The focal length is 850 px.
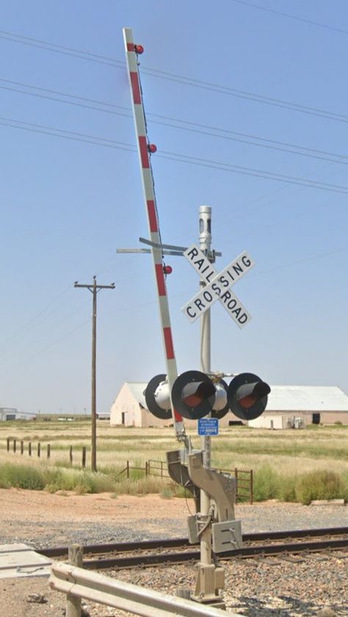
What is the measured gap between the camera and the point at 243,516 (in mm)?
20250

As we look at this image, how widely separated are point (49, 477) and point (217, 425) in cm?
2029

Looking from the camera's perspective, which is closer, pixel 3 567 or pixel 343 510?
pixel 3 567

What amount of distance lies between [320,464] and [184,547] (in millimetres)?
20257

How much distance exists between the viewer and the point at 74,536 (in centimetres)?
1596

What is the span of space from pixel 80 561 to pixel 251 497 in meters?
17.0

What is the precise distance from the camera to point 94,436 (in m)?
33.3

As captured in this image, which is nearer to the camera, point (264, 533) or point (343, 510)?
point (264, 533)

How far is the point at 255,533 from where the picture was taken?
1505cm

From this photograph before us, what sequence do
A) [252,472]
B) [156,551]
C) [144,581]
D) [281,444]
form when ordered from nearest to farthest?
[144,581]
[156,551]
[252,472]
[281,444]

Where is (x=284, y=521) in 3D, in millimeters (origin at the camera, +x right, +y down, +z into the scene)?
(2493, 4821, 19188)

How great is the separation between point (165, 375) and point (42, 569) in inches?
133

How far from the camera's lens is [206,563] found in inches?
334

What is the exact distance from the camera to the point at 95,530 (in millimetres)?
16984

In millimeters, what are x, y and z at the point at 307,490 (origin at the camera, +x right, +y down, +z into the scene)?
(3885, 5279, 24656)

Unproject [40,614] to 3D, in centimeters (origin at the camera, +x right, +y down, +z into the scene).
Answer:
(-138, 316, 878)

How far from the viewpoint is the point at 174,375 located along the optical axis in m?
8.69

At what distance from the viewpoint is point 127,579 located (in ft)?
35.9

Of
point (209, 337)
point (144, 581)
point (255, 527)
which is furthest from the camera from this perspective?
point (255, 527)

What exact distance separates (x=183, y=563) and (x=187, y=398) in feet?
16.0

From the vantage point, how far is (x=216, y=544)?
823 centimetres

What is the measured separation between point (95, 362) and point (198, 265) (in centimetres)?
2678
